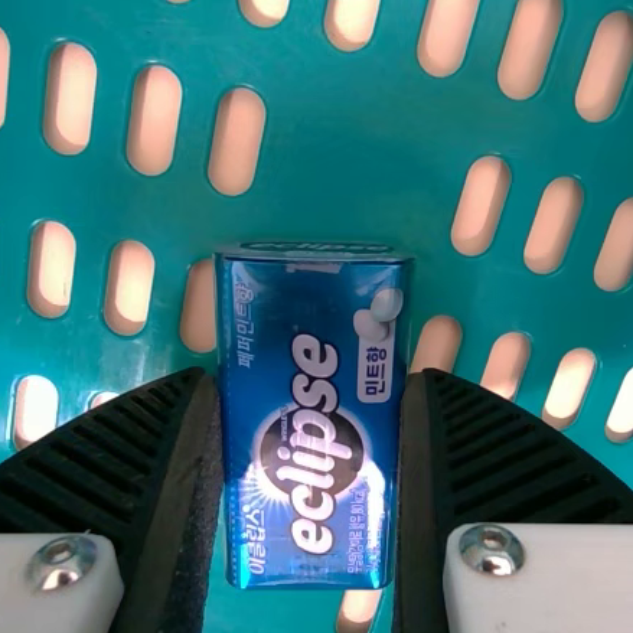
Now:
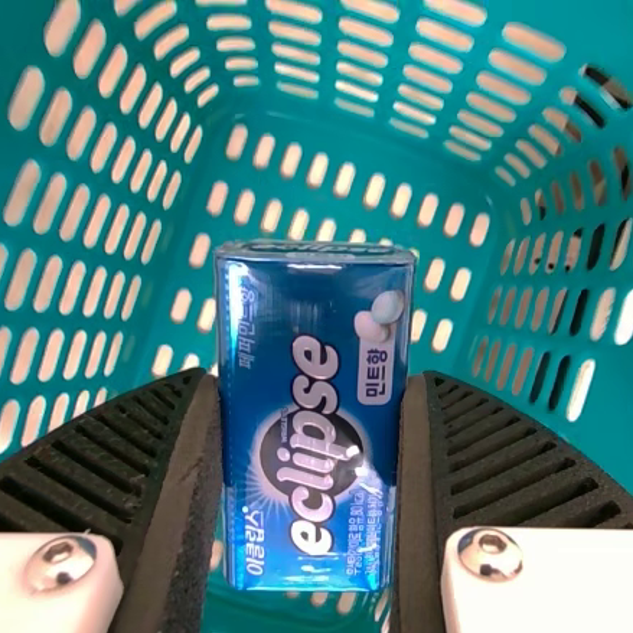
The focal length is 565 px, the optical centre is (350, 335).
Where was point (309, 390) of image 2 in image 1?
moved
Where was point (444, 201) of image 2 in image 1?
out of view
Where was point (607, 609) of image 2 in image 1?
on the gripper
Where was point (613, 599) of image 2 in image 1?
on the gripper
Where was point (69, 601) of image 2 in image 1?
on the gripper
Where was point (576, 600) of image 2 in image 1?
on the gripper
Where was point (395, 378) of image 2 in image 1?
moved
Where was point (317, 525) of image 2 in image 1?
moved
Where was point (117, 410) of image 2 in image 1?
on the gripper
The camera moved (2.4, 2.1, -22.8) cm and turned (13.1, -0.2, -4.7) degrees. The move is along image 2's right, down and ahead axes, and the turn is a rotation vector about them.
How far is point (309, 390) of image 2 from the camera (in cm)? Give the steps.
In image 1: it moved, so can't triangulate
Estimated depth ≈ 11.5 cm
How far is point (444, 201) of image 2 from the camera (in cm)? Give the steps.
In image 1: out of view, so can't triangulate
Estimated depth ≈ 35.8 cm
